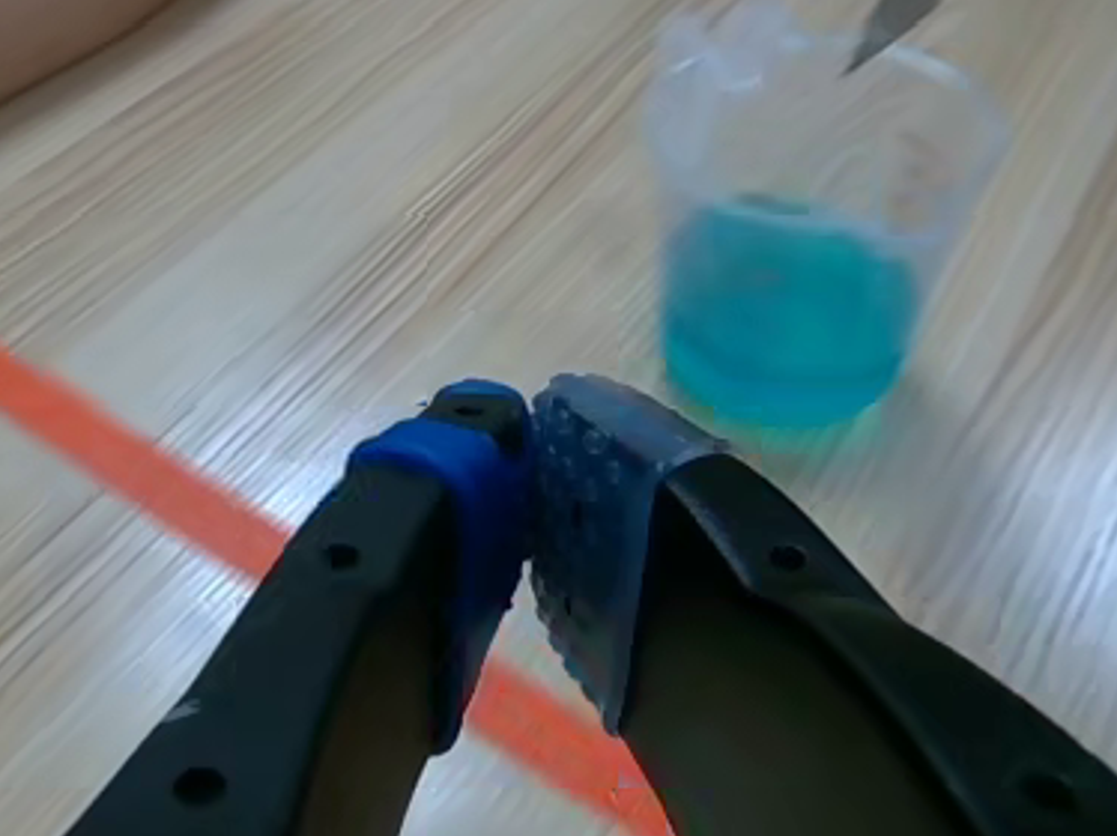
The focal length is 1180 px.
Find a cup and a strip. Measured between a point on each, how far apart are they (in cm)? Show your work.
Cup: at (822, 186), depth ≈ 36.1 cm
Strip: at (518, 715), depth ≈ 29.5 cm
Difference across the image ≈ 17.5 cm
Depth difference = 36.1 - 29.5 = 6.6 cm
Straight-line distance = √(difference across the image² + depth difference²) = √(17.5² + 6.6²) = 18.7 cm
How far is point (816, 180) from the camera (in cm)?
36.2
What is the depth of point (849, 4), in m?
0.520
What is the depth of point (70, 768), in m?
0.287
